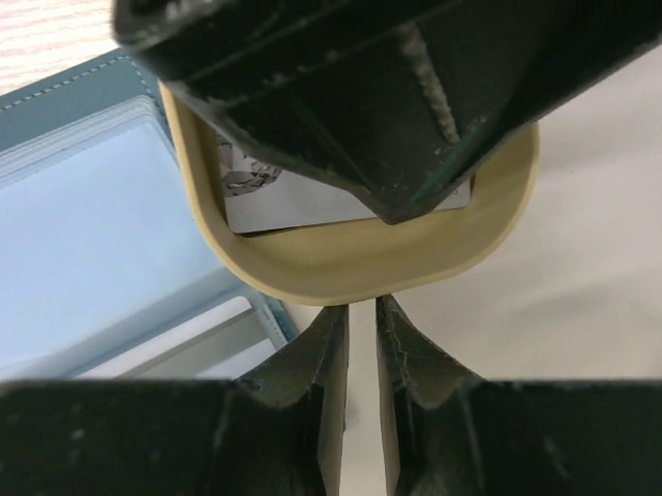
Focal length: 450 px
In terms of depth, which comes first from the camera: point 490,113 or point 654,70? Point 490,113
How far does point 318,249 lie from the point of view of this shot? 0.154 meters
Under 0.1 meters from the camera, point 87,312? No
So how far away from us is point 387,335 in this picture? 0.102 meters
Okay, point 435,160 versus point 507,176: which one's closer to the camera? Point 435,160
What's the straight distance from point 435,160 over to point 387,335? 0.042 meters
